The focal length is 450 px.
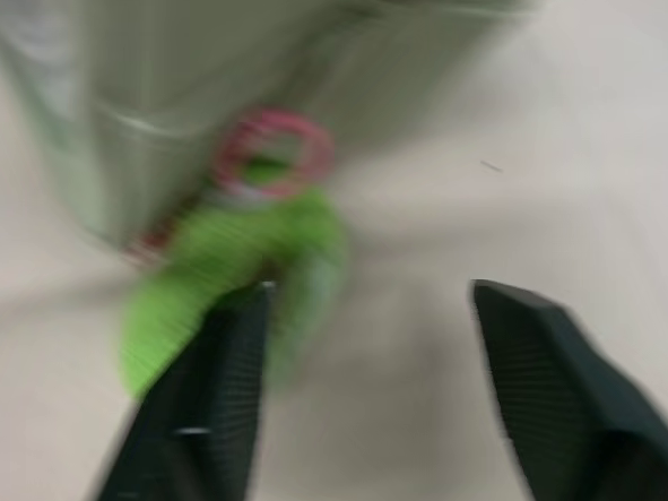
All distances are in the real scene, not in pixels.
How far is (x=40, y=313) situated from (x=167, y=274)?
34 millimetres

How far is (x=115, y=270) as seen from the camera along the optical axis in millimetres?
119

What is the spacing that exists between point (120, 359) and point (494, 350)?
86mm

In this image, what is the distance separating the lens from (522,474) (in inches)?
3.11

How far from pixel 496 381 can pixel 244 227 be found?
0.070m

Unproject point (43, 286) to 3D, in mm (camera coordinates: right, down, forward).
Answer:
(-75, 9, 113)

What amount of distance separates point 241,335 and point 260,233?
0.047 meters

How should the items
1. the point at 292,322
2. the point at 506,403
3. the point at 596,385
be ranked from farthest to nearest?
the point at 292,322, the point at 506,403, the point at 596,385

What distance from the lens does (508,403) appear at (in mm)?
86

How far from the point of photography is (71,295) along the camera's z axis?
11.5 centimetres

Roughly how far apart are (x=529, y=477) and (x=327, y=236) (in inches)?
2.84

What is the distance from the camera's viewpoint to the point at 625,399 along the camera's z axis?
0.065 meters

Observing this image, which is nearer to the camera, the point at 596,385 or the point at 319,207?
the point at 596,385

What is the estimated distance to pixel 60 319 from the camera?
112 mm

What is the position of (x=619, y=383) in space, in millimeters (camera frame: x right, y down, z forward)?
(43, 20, 66)

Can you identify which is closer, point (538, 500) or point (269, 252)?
point (538, 500)

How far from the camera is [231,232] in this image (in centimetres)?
11.5

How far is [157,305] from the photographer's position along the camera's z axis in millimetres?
108

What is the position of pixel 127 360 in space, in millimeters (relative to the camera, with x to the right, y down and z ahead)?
(-49, 26, 106)

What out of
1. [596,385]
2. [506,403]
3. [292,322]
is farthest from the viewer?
[292,322]

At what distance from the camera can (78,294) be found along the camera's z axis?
115 mm
